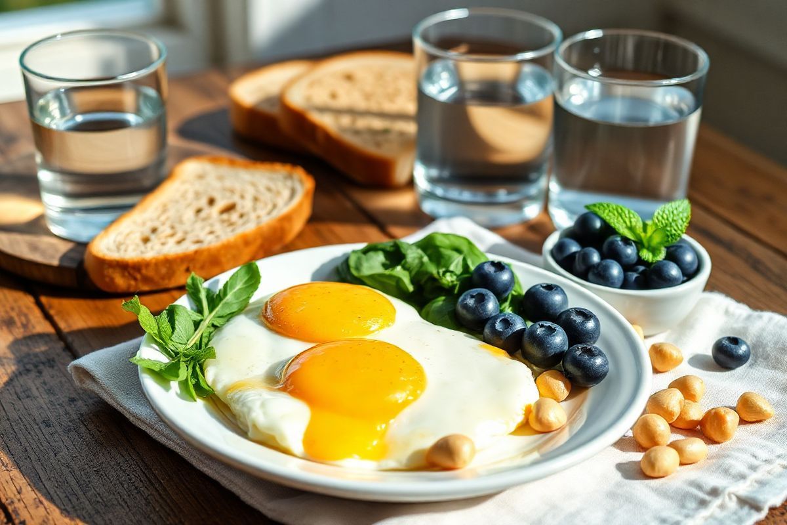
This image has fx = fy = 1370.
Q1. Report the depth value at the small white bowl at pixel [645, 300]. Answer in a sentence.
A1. The small white bowl at pixel [645, 300] appears at a camera distance of 691 millimetres.

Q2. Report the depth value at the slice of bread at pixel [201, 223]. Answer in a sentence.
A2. The slice of bread at pixel [201, 223] appears at a camera distance of 796 millimetres.

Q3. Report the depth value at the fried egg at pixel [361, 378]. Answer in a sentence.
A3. The fried egg at pixel [361, 378] appears at a camera distance of 607 millimetres.

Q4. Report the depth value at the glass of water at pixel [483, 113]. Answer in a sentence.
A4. The glass of water at pixel [483, 113] appears at a camera distance of 792 millimetres.

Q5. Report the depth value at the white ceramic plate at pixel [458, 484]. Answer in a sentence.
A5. The white ceramic plate at pixel [458, 484] appears at a camera distance of 564 millimetres.

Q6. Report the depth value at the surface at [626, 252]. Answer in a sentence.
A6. The surface at [626, 252] appears at a camera distance of 701 millimetres.

